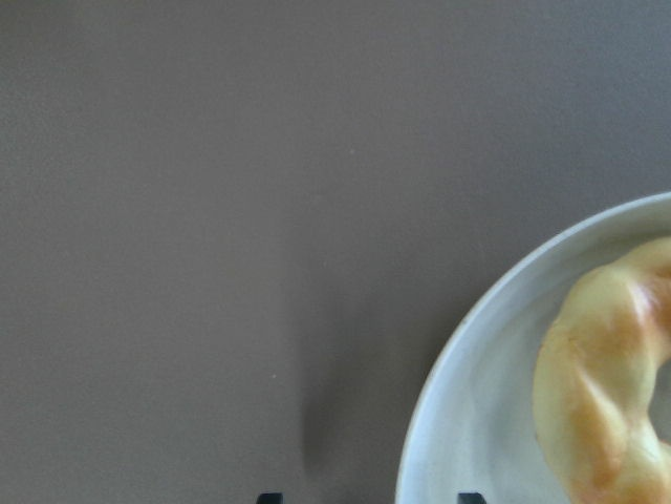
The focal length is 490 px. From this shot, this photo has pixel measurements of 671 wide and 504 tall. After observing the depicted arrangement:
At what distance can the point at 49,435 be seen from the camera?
0.169 m

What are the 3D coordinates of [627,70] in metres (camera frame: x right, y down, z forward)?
(0.105, -0.066, 0.175)

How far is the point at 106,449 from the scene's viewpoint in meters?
0.169

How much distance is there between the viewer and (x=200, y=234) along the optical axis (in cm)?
17.2

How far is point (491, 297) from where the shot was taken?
5.79 inches

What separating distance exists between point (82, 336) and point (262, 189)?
81 millimetres

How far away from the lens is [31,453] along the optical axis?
6.62 inches

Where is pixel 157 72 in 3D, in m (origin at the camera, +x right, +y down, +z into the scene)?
(-0.063, -0.065, 0.174)

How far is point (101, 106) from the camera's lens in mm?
173

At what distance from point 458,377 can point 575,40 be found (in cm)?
12.7

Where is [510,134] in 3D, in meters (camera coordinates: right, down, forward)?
(0.062, -0.043, 0.174)

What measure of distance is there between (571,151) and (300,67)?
10.2 cm

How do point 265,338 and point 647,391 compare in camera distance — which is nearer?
point 647,391

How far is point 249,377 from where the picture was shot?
170 millimetres

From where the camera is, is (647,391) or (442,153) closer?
(647,391)

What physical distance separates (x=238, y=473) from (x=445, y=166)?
0.129 metres

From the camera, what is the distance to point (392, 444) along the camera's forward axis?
16.9 cm

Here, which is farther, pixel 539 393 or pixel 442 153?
pixel 442 153

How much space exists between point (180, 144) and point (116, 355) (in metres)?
0.077

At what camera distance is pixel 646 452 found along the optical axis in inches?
5.39

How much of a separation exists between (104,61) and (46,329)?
0.318ft
